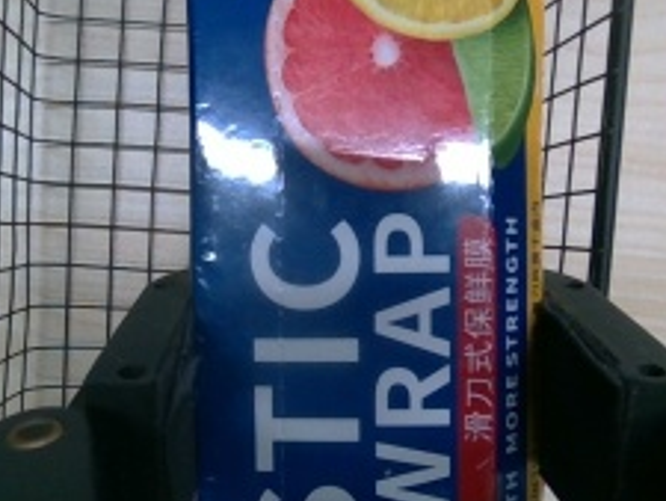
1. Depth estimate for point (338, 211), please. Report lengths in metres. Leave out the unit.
0.073
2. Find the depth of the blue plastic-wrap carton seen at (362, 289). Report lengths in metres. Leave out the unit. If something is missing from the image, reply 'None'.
0.072
